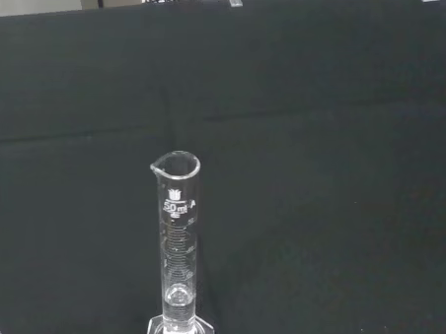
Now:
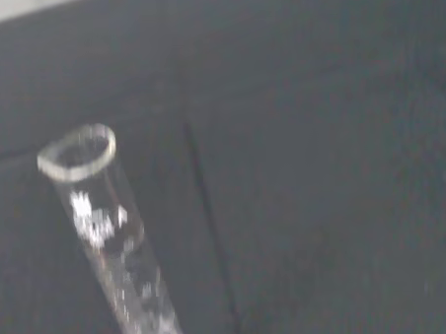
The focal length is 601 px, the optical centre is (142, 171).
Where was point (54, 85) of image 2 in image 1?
[58, 85]
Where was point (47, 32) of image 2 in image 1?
[47, 35]
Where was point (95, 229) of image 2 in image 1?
[177, 208]
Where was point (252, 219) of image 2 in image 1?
[221, 215]
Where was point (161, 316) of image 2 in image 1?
[189, 267]
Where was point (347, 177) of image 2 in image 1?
[288, 194]
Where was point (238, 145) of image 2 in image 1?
[211, 159]
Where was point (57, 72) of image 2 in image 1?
[60, 74]
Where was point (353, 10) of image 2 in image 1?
[299, 67]
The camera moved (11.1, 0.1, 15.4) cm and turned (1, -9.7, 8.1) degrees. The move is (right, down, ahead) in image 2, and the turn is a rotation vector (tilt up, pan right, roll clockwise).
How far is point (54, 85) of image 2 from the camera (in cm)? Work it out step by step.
Match in image 1: (58, 85)
Lens distortion: small
Without the rotation = (58, 85) rotated by (-1, 9.7, -8.1) degrees = (150, 102)
Disparity in x = 150 - 54 = 96 px
Pixels from centre = 150 - 142 = 8 px
Depth = (focal length · move right - pixels from centre · move ahead) / disparity = (601 · 11.1 - 8 · 15.4) / 96 = (6671.1 - 123.2) / 96 = 6547.9 / 96 = 68.2 cm
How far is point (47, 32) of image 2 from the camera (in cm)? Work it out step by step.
Match in image 1: (47, 35)
Lens distortion: small
Without the rotation = (47, 35) rotated by (-1, 9.7, -8.1) degrees = (132, 55)
Disparity in x = 132 - 47 = 85 px
Pixels from centre = 132 - 142 = -10 px
Depth = (focal length · move right - pixels from centre · move ahead) / disparity = (601 · 11.1 - (-10) · 15.4) / 85 = (6671.1 - (-154)) / 85 = 6825.1 / 85 = 80.3 cm
